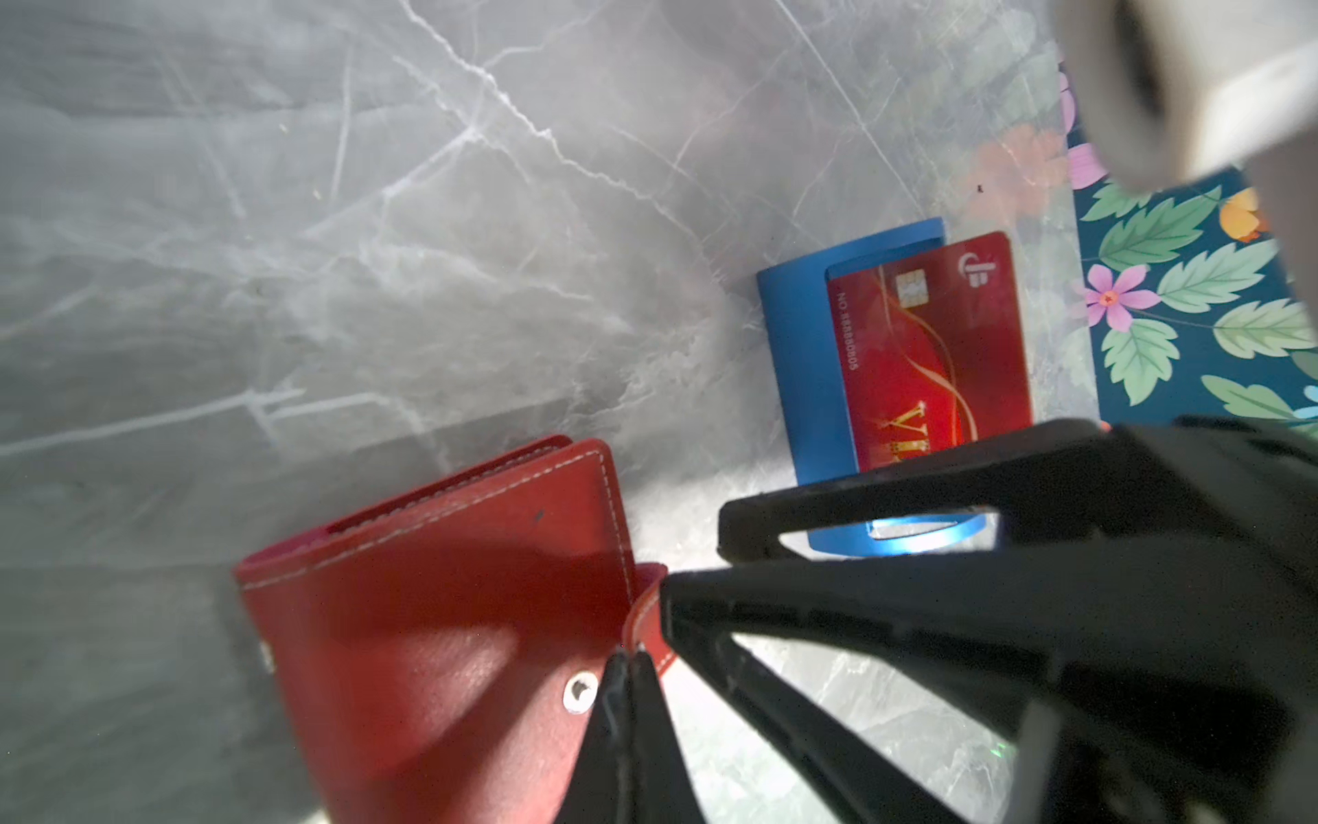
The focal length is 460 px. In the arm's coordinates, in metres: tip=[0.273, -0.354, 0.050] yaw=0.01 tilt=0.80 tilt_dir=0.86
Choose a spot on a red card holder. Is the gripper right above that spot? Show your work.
Red card holder: pixel (432, 613)
Going straight down, the gripper lands at: (603, 645)
Error right in the picture ≈ -0.039 m
Error up in the picture ≈ 0.014 m
Picture right, in the arm's axes = (cos(yaw), sin(yaw)) = (cos(0.01), sin(0.01)) = (1.000, 0.010)
Picture up, in the arm's axes = (-sin(yaw), cos(yaw)) = (-0.010, 1.000)
Move = error right * picture right + error up * picture up = -0.039 * (1.000, 0.010) + 0.014 * (-0.010, 1.000) = (-0.039, 0.014) m
New position = tip + move = (0.273, -0.354) + (-0.039, 0.014) = (0.234, -0.340) m
Length of the move = sqrt((-0.039)^2 + 0.014^2) = 0.041 m
Lined up (within 0.02 m)? 0.041 >= 0.02, so no
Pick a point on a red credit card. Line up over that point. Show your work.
Red credit card: pixel (927, 316)
Going straight down, the gripper lands at: (603, 645)
Error right in the picture ≈ 0.109 m
Error up in the picture ≈ 0.086 m
Picture right, in the arm's axes = (cos(yaw), sin(yaw)) = (cos(0.01), sin(0.01)) = (1.000, 0.010)
Picture up, in the arm's axes = (-sin(yaw), cos(yaw)) = (-0.010, 1.000)
Move = error right * picture right + error up * picture up = 0.109 * (1.000, 0.010) + 0.086 * (-0.010, 1.000) = (0.108, 0.087) m
New position = tip + move = (0.273, -0.354) + (0.108, 0.087) = (0.381, -0.267) m
Length of the move = sqrt(0.108^2 + 0.087^2) = 0.139 m
Lined up already (within 0.02 m)? 0.139 >= 0.02, so no
